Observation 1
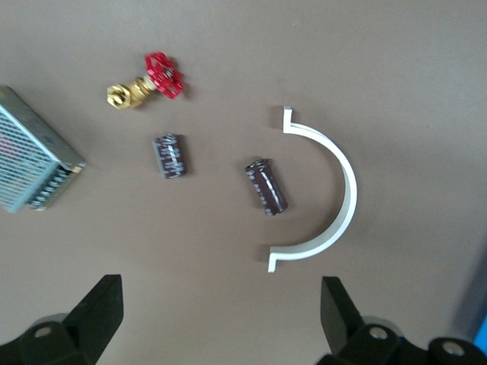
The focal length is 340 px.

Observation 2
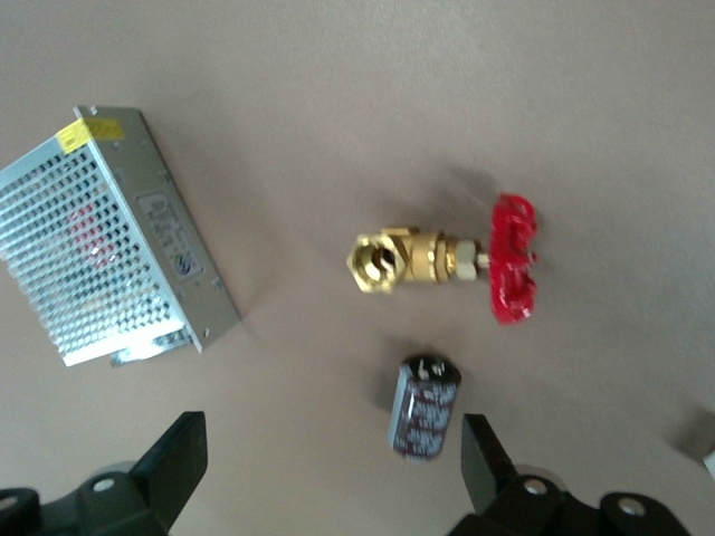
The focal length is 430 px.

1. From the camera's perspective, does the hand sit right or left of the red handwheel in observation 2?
left
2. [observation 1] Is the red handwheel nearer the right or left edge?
left
